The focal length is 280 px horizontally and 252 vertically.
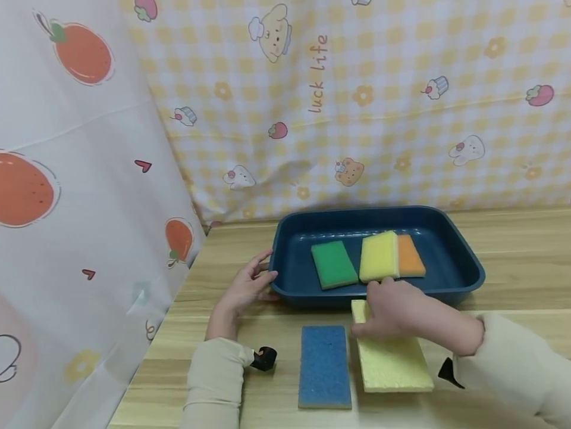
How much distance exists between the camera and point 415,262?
19.50 inches

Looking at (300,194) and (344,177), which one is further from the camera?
(300,194)

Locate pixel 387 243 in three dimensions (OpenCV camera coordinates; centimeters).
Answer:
(20.0, 6.3, 53.5)

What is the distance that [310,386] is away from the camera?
1.216 ft

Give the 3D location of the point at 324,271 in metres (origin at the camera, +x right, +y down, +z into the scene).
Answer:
(0.075, 0.122, 0.535)

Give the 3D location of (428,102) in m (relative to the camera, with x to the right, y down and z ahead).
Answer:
(0.262, -0.228, 0.494)

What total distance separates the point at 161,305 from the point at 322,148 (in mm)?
464

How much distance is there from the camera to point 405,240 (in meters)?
0.54

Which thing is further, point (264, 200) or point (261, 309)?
point (264, 200)

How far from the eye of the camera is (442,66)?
45.5 cm

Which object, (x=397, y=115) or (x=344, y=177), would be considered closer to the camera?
(x=397, y=115)

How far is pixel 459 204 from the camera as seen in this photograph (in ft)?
2.09

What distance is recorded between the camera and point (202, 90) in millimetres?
514

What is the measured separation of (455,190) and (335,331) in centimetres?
44.6

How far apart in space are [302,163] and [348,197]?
134 mm

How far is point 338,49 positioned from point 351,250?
412 millimetres

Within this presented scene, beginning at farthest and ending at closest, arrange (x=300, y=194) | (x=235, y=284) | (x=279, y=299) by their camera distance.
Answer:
(x=300, y=194), (x=279, y=299), (x=235, y=284)

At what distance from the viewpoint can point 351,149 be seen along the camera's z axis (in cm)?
57.3

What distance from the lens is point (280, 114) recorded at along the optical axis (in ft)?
1.76

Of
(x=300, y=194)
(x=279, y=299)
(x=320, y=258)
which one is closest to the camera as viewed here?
(x=279, y=299)

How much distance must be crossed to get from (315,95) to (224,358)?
51.0 cm

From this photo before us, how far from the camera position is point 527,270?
489 mm

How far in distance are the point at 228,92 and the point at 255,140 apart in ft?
0.35
